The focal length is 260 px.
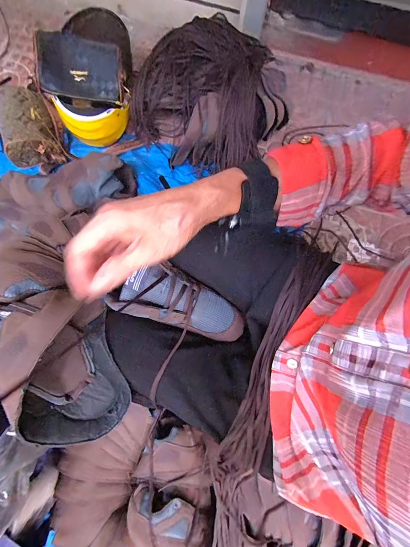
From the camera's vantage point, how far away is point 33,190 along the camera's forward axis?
698mm

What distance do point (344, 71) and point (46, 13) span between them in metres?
1.155

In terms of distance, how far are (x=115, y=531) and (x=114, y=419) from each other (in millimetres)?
338

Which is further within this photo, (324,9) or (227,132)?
(324,9)

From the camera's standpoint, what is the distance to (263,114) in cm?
72.6

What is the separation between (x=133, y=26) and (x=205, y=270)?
44.55 inches

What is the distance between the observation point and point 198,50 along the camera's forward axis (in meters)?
0.748

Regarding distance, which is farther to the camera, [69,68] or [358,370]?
[69,68]

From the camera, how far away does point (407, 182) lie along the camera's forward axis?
233mm

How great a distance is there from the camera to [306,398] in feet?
0.970

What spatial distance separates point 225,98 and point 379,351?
0.779 meters

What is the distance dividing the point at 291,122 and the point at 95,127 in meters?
0.650

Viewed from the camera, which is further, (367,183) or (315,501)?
(315,501)

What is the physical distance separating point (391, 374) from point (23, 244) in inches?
17.93

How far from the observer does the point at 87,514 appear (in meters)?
0.534

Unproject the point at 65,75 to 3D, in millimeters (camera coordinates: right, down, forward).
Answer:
(-378, -536, 703)

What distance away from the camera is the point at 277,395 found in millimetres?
326

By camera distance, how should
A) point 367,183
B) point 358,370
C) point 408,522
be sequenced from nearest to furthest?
point 408,522, point 358,370, point 367,183

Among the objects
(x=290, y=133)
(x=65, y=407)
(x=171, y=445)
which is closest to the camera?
(x=65, y=407)

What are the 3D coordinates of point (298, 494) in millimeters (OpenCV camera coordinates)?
(107, 253, 298)

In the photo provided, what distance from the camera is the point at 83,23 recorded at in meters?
0.689

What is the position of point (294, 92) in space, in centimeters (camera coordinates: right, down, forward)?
(33.5, -67.5, 96.9)

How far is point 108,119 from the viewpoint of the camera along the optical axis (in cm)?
75.3
